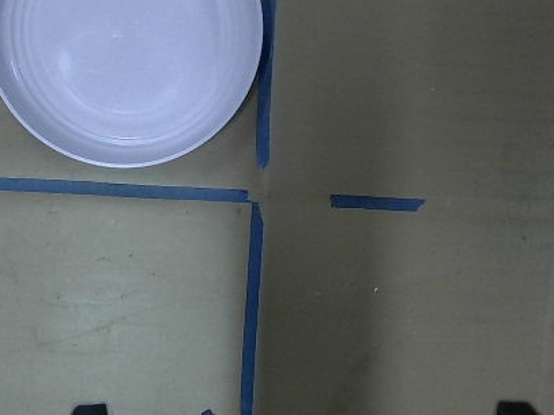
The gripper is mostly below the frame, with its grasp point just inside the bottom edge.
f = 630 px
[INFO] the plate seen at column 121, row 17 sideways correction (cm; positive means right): -11.1
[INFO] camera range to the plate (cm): 45.2
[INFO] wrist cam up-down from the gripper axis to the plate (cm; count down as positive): -14.3
